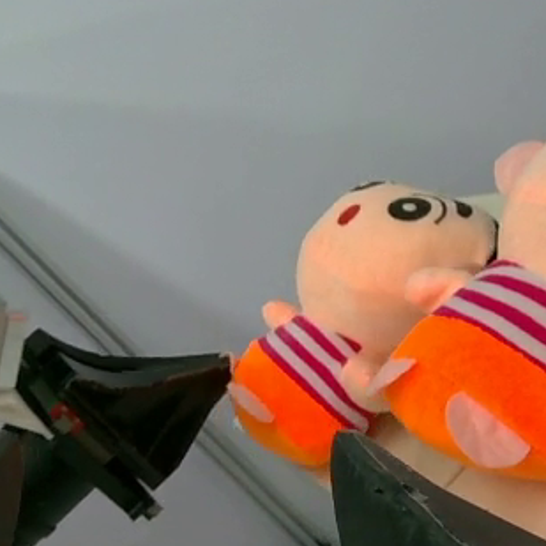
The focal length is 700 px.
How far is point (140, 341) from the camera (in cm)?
95.0
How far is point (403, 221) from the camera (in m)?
0.33
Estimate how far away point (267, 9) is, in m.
0.56
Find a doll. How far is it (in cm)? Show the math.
Position in the image: (382, 230)
Opposite edges: (258, 440), (435, 195)
Apparent size = sqrt((435 - 258)^2 + (440 - 195)^2) = 302 px
True size ≈ 15.2 cm
Distance = focal length * true size / apparent size = 700 * 15.2 / 302 = 35.2 cm
